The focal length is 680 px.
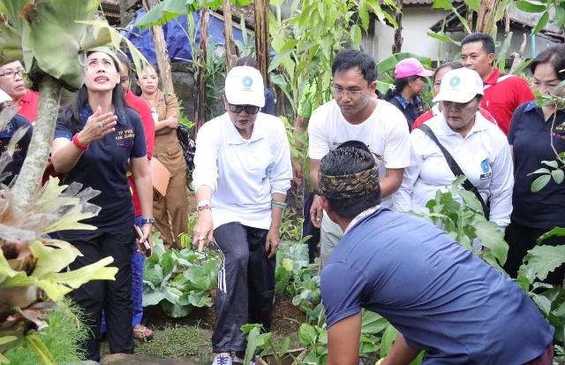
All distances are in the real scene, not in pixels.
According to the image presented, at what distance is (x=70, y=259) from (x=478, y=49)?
425 centimetres

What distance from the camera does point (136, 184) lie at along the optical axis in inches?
166

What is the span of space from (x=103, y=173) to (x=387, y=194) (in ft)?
5.40

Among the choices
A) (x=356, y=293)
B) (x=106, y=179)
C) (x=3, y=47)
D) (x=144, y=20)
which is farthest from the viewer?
(x=144, y=20)

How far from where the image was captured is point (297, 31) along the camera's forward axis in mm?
5918

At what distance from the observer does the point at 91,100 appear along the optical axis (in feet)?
12.7

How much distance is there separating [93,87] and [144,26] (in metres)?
2.16

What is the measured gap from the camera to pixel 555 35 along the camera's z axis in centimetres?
1165

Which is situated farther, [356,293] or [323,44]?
[323,44]

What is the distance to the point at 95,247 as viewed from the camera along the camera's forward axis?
3.82 m

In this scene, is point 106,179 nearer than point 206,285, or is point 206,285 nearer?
point 106,179

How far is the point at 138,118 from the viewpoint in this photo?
4066 mm

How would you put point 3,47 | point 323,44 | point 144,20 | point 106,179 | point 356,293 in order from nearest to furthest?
1. point 3,47
2. point 356,293
3. point 106,179
4. point 323,44
5. point 144,20

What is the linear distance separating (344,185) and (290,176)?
5.93 ft

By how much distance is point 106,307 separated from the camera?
406 cm

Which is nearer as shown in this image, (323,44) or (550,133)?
(550,133)

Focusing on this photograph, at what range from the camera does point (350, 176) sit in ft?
8.51

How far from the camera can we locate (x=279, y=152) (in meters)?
4.29

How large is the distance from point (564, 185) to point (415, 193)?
0.87 m

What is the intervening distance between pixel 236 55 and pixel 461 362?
574cm

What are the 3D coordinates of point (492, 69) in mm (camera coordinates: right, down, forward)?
(1602, -863, 5199)

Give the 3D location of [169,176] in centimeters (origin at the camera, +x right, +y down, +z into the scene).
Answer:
(-104, -6, 621)

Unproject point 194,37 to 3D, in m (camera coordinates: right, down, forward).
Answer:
(-1.27, -2.09, 9.84)
